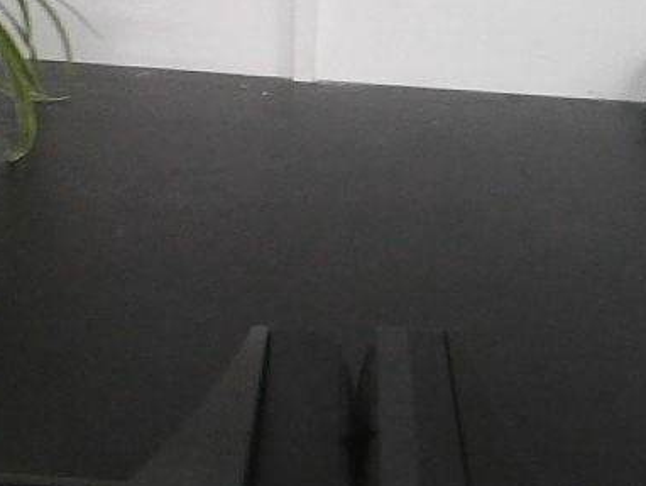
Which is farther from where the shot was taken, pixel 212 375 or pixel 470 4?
pixel 470 4

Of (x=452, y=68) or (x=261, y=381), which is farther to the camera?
(x=452, y=68)

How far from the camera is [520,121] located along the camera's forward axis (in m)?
0.906

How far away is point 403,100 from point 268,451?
2.914ft

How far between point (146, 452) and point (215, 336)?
9.8 cm

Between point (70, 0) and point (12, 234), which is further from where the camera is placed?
point (70, 0)

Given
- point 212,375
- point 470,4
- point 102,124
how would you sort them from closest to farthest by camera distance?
point 212,375 → point 102,124 → point 470,4

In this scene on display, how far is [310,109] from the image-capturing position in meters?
0.908

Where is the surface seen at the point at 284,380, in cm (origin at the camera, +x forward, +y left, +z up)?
(10.7, 0.5, -1.7)

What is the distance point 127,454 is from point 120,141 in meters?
0.447

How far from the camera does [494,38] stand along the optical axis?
0.991m

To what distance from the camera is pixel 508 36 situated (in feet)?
3.244

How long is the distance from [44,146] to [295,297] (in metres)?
0.352

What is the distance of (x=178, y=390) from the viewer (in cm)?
43.1

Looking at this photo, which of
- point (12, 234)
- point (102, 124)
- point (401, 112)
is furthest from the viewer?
point (401, 112)

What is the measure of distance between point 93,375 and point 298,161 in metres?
0.350

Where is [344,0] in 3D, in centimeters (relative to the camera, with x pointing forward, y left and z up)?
(98.6, -2.5, 29.2)

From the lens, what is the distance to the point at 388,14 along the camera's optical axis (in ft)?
3.245

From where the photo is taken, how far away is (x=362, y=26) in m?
0.998

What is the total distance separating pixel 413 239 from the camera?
0.607m

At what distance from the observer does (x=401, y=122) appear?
876 millimetres

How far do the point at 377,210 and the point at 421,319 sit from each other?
0.169 m

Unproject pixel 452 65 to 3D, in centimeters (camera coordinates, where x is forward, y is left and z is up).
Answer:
(101.0, -16.0, 21.9)
